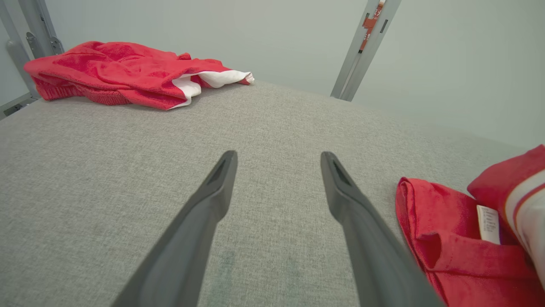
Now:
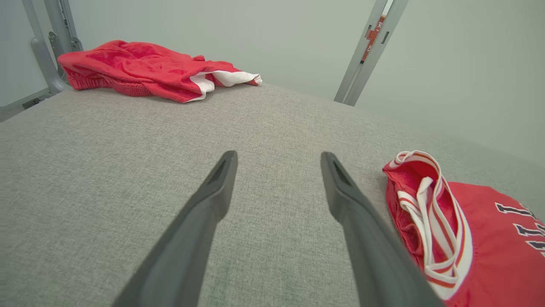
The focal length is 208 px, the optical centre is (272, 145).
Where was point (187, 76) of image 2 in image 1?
[169, 80]
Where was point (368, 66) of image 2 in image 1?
[367, 56]
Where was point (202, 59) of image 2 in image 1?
[187, 57]
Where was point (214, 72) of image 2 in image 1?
[200, 73]
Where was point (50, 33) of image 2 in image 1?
[27, 34]
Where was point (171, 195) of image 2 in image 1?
[151, 227]
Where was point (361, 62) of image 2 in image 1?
[359, 52]
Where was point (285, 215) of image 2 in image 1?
[284, 243]
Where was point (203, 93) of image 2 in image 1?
[188, 98]
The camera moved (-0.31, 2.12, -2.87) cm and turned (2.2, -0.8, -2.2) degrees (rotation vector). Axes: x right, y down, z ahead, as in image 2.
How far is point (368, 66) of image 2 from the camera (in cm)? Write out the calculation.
In image 1: (367, 56)
Lens distortion: small
Without the rotation = (367, 56) rotated by (-2.2, 0.8, 2.2) degrees = (372, 68)
Parallax in x = 372 − 368 = 4 px, too small to triangulate
Estimated depth ≈ 66.8 cm
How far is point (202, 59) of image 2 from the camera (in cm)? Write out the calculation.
In image 1: (187, 57)
Lens distortion: small
Without the rotation = (187, 57) rotated by (-2.2, 0.8, 2.2) degrees = (195, 64)
Parallax in x = 195 − 202 = -7 px, too small to triangulate
Estimated depth ≈ 43.2 cm
